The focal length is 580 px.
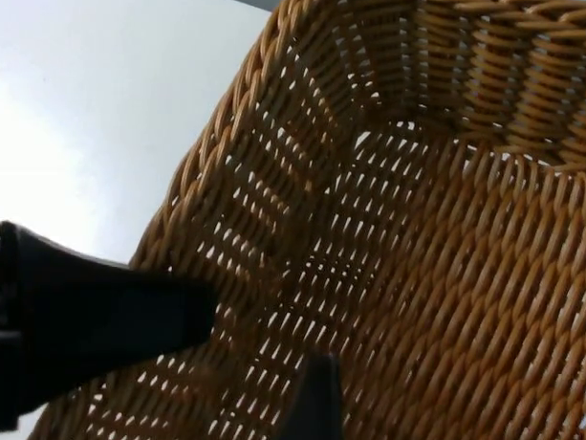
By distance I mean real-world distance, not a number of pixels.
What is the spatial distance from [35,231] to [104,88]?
0.447 ft

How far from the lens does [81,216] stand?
462 mm

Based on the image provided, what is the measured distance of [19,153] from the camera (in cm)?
49.2

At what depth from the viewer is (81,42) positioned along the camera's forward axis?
1.730 ft

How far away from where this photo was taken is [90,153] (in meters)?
0.484

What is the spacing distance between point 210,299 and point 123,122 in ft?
1.054

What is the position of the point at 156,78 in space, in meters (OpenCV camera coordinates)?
(-0.117, -0.121, 0.506)

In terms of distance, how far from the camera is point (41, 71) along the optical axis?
52.1 cm

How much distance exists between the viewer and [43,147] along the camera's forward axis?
0.491 metres

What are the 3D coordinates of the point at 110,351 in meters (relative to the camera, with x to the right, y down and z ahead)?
(-0.057, 0.041, 0.182)

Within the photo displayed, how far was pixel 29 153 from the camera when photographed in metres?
0.490

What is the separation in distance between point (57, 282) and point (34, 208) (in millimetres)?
331

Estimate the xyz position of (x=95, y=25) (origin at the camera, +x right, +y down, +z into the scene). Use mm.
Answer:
(-177, -174, 533)

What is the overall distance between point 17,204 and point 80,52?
148 millimetres

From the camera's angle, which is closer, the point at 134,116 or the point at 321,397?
the point at 321,397

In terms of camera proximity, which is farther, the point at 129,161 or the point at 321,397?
the point at 129,161

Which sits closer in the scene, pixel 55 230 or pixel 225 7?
pixel 55 230

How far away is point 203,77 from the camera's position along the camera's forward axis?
1.642 ft

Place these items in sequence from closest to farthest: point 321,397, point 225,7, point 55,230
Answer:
point 321,397 < point 55,230 < point 225,7

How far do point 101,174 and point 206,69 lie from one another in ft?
0.410

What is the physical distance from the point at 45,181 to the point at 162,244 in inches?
11.58

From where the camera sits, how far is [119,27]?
20.86 inches

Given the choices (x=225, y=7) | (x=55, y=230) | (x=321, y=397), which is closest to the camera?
(x=321, y=397)
